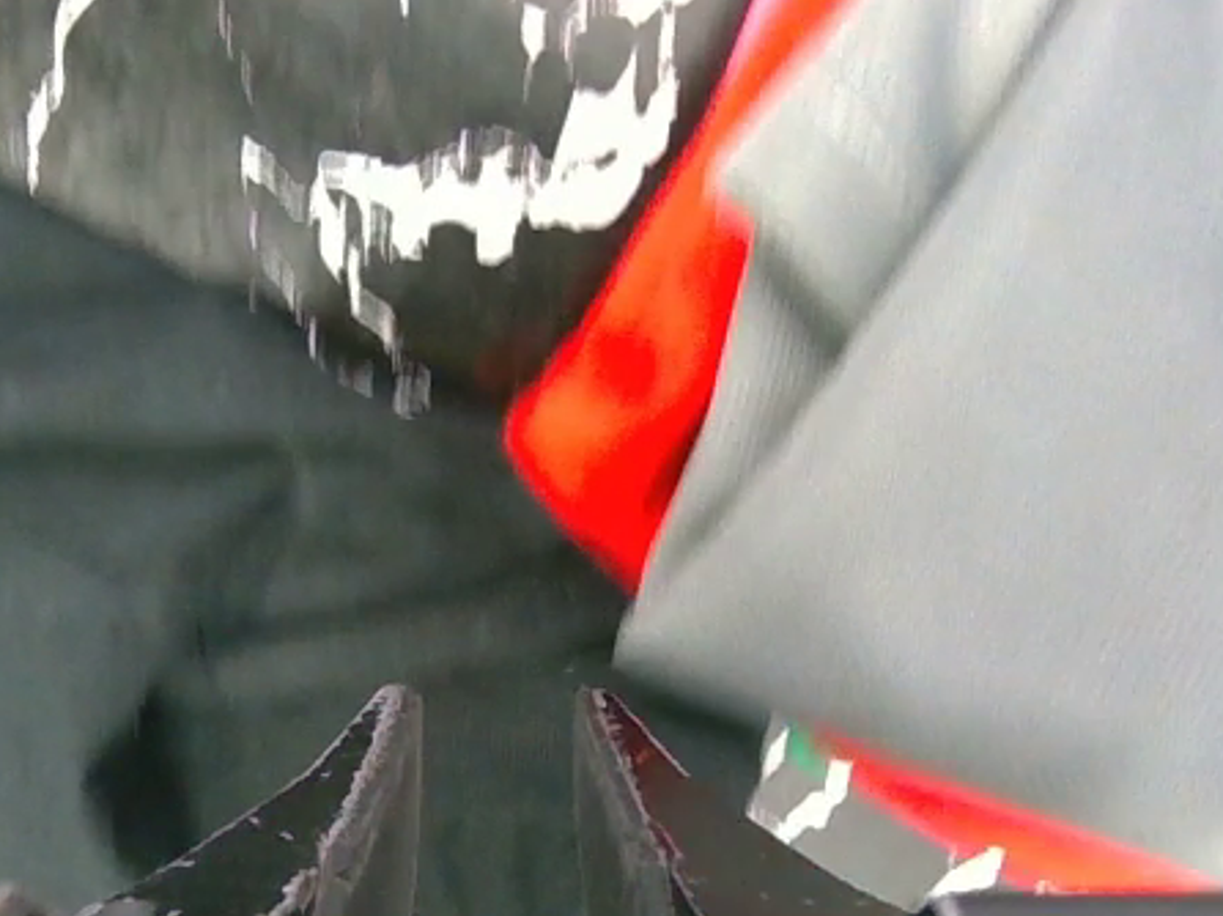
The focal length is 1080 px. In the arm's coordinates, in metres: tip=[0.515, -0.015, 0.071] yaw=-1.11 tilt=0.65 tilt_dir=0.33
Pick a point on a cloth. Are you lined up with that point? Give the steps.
Cloth: at (1035, 547)
Where the gripper would land if it went straight down: (471, 615)
Error right in the image ≈ 0.060 m
Error up in the image ≈ 0.027 m
Image right, in the arm's axes = (cos(yaw), sin(yaw)) = (cos(-1.11), sin(-1.11)) = (0.445, -0.896)
Image up, in the arm's axes = (-sin(yaw), cos(yaw)) = (0.896, 0.445)
Move = error right · image right + error up · image up = 0.060 · (0.445, -0.896) + 0.027 · (0.896, 0.445) = (0.051, -0.042) m
Target = tip + move = (0.515, -0.015) + (0.051, -0.042) = (0.566, -0.057) m
Length of the move = √(0.051² + (-0.042)²) = 0.066 m
Lined up (within 0.02 m)? 0.066 ≥ 0.02, so no
